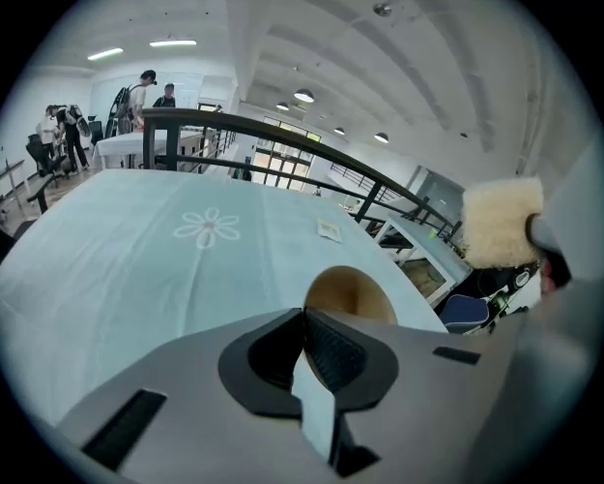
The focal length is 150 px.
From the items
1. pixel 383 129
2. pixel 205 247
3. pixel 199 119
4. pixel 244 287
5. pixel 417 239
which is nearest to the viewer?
pixel 244 287

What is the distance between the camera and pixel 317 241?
41.3cm

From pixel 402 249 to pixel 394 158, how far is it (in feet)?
15.099

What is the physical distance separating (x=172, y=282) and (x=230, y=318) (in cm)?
11.4

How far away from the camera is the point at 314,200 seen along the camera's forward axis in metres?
0.673

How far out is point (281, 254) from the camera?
12.77 inches

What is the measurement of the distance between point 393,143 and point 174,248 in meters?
6.872

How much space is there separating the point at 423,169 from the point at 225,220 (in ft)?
21.311

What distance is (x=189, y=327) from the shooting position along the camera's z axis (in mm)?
151

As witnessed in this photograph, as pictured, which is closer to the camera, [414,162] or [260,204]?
[260,204]

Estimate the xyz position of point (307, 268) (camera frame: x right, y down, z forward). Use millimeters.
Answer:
(13, 58, 316)

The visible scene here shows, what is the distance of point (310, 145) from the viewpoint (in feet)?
2.293

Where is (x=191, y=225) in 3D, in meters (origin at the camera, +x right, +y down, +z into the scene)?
(-0.254, -0.038, 0.289)

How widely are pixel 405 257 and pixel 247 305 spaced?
8.004 feet

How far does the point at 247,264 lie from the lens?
0.883ft

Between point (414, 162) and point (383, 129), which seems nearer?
point (414, 162)

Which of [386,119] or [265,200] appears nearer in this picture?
[265,200]

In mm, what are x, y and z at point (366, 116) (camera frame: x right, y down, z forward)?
(2723, -5260, 4661)

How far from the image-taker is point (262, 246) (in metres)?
0.322

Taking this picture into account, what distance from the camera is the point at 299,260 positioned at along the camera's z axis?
326 mm

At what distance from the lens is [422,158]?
145.45 inches

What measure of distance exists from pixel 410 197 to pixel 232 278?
1710 mm

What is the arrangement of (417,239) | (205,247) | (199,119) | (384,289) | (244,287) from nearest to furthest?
(244,287) < (205,247) < (384,289) < (199,119) < (417,239)
